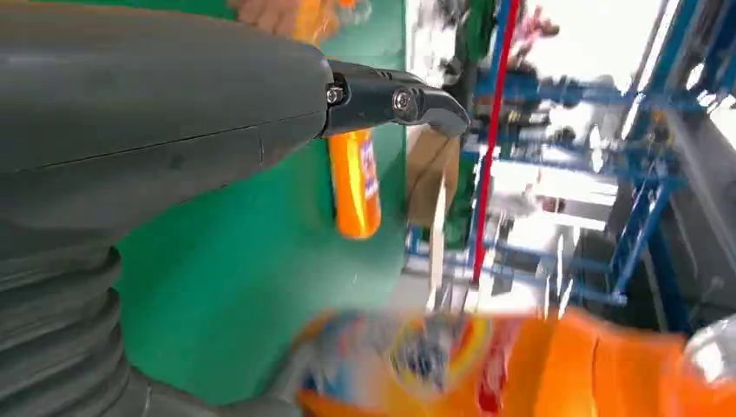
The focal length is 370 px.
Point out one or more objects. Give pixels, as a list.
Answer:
- held bottle (521, 365)

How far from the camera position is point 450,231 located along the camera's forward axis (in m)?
3.182

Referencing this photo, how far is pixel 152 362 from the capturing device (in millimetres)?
348
